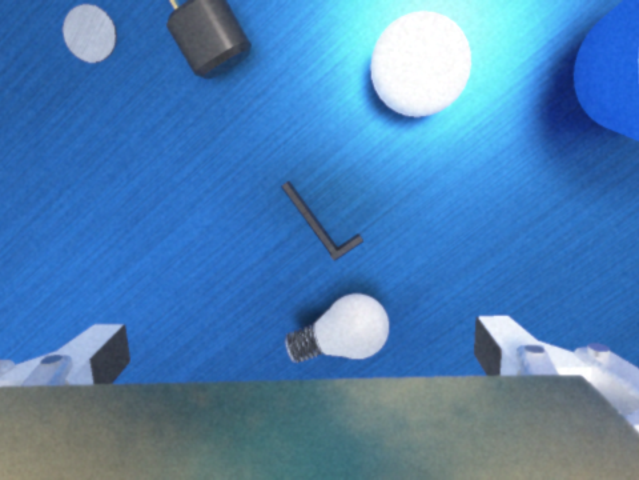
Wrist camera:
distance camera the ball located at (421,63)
Maybe 18.4 cm.
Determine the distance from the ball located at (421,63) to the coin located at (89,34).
16.2 cm
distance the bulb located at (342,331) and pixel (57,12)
Straight line: 20.7 cm.
